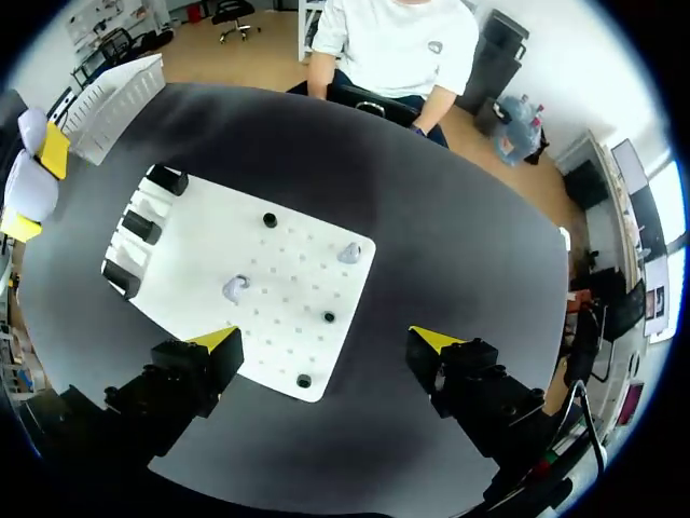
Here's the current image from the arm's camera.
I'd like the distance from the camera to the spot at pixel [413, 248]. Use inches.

The spot at pixel [413, 248] sits about 8.7 in away.

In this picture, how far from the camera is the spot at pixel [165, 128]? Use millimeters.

243 mm, roughly.

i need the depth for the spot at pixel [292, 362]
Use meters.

0.178 m from the camera.

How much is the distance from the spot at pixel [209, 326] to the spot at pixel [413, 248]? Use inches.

My estimate is 8.3 in.

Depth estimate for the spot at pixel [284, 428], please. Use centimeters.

Looks like 16.3 cm.

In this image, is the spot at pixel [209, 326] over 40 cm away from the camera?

No.

